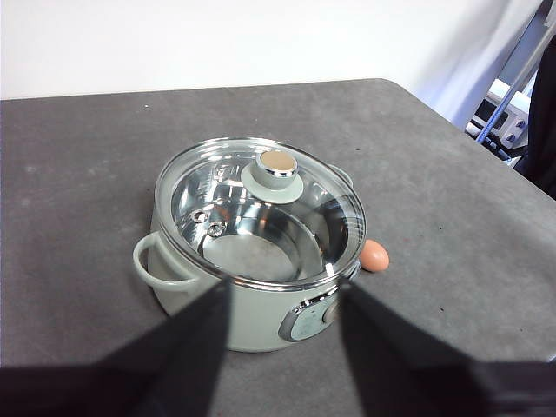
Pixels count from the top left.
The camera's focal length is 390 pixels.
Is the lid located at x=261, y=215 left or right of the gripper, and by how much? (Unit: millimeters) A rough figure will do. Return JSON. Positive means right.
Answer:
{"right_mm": -31}
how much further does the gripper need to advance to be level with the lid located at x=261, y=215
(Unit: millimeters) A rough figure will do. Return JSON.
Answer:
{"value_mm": 394}
